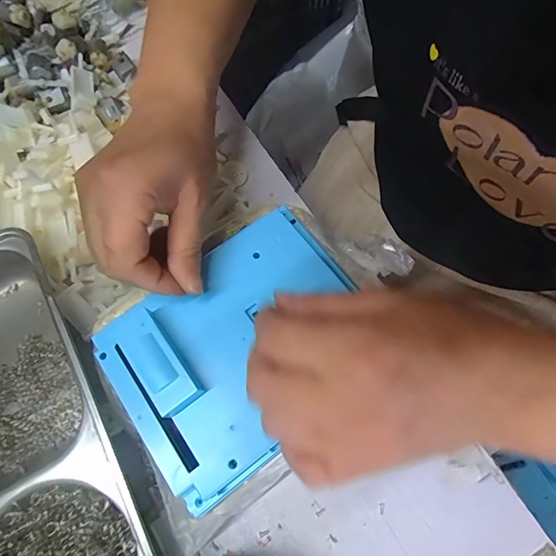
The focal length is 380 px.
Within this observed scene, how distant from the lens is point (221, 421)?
21.7cm

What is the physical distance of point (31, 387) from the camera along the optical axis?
0.906 feet

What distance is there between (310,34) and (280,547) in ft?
3.660

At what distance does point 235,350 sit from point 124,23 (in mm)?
365

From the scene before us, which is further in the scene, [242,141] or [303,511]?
[242,141]

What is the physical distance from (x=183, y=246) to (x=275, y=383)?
3.86 inches

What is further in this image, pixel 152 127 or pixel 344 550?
pixel 344 550

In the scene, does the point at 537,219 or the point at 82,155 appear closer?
the point at 537,219

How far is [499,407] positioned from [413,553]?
0.158m

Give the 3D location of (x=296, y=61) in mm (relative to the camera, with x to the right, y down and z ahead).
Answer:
(36, -414, 727)

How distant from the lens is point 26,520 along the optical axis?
0.735 feet

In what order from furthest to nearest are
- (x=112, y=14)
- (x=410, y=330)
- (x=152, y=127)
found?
(x=112, y=14) → (x=152, y=127) → (x=410, y=330)

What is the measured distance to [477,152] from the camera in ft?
0.695

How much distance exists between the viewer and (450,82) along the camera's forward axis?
18.7cm

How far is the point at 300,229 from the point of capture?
0.880 feet

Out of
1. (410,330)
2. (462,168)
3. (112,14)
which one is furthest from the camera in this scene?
(112,14)

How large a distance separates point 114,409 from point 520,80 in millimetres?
307

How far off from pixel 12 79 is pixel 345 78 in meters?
0.538

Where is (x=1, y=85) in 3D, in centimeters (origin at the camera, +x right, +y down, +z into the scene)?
(-24.5, -17.1, 33.7)

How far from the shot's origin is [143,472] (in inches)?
10.36

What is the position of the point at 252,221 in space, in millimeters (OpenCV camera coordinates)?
(-19, -42, 279)

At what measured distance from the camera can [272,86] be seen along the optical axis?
0.718 meters

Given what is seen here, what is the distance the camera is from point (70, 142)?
30.8 centimetres
